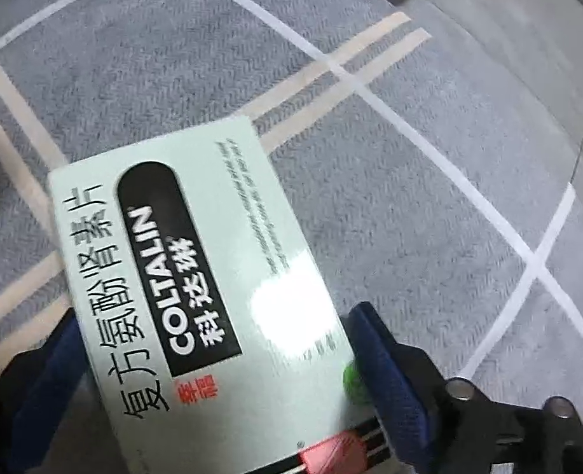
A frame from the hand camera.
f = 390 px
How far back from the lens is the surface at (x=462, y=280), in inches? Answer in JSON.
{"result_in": 5.6}

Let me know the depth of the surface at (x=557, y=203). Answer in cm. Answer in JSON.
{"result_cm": 16.7}

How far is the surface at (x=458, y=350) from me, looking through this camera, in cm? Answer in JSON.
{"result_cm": 13.4}

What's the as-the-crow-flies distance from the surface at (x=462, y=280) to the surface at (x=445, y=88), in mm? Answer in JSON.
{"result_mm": 94}

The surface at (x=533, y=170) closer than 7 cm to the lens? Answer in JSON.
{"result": false}

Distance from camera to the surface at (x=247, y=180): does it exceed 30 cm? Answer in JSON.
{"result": false}

